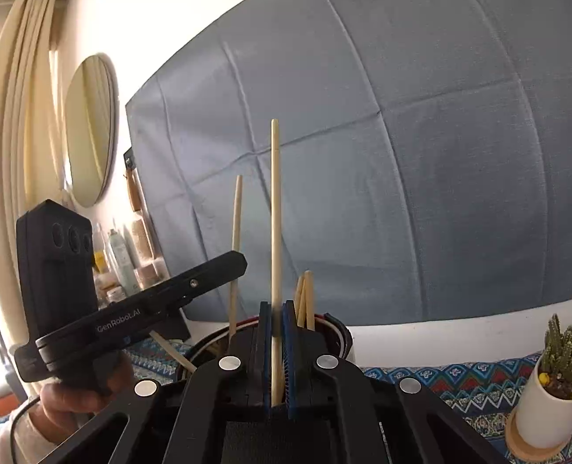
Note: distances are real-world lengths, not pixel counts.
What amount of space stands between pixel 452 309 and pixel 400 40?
1.238 feet

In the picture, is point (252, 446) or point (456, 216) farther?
point (456, 216)

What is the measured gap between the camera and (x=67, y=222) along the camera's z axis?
14.7 centimetres

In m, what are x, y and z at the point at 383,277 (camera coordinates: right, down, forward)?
(0.141, 0.065, 0.371)

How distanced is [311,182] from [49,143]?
126.0cm

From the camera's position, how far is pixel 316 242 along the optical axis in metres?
0.411

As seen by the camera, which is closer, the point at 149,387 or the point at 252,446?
the point at 149,387

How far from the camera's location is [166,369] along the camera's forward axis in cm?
41.4

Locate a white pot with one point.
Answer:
(557,394)

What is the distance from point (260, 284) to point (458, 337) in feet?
1.149

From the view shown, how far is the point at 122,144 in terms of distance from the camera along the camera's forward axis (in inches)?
25.07

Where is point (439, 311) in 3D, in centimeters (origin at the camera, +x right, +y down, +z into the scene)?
(22.5, 11.3, 33.7)

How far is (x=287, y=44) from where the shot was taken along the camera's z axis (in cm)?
34.7

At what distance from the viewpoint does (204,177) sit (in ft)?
1.629

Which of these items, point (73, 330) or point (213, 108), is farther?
point (213, 108)

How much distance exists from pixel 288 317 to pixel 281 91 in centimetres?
36.5

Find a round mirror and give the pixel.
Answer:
(89, 130)

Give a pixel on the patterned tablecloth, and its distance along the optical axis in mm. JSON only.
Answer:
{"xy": [447, 385], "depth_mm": 227}

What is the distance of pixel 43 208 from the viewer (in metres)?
0.116

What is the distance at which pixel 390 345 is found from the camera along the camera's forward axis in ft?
1.155
